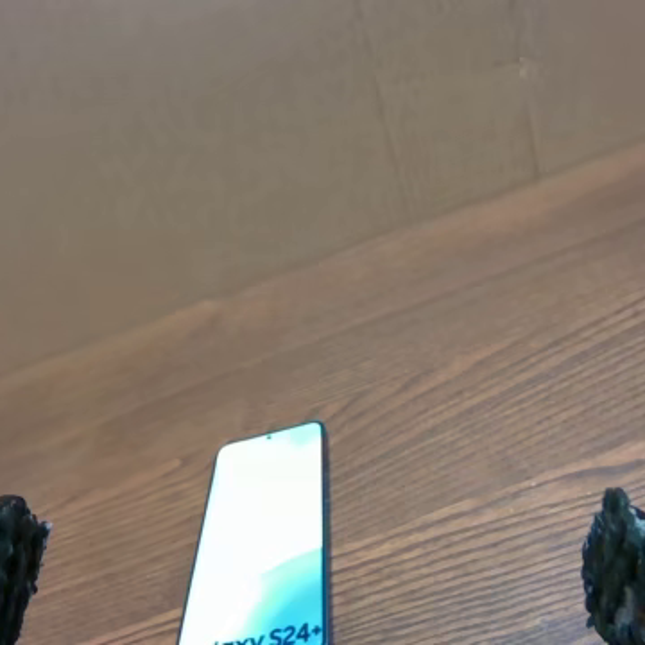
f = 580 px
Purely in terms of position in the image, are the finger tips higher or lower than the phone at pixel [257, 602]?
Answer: higher
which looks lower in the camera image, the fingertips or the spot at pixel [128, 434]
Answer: the fingertips
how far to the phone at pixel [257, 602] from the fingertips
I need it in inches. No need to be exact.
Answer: 8
